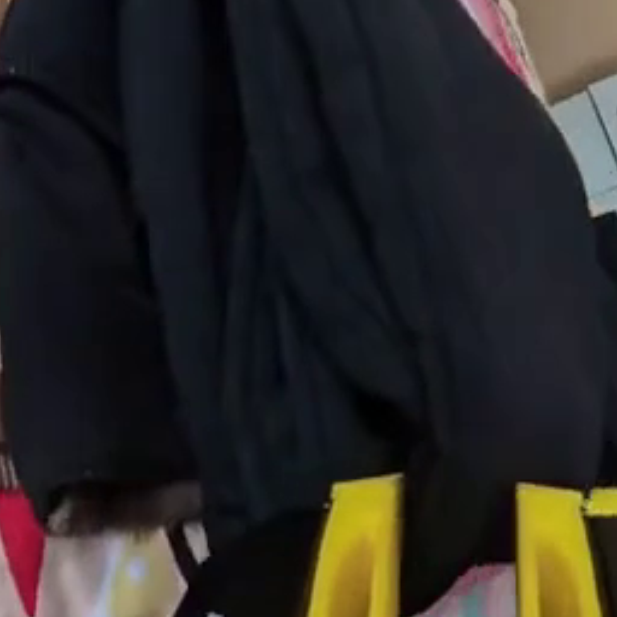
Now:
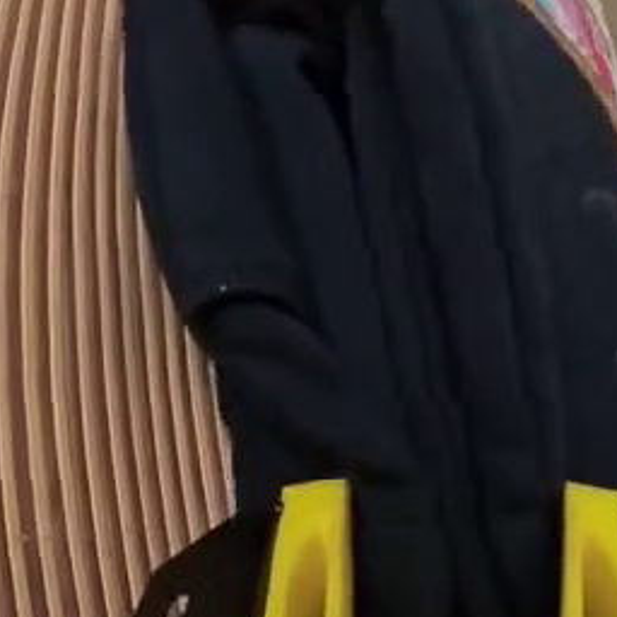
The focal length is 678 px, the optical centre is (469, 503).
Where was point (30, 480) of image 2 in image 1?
out of view
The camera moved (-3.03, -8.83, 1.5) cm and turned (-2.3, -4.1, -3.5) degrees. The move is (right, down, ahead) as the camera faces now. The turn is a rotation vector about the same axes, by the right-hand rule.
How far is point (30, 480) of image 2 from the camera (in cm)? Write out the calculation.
Match in image 1: out of view, so can't triangulate
Estimated depth: about 16.6 cm
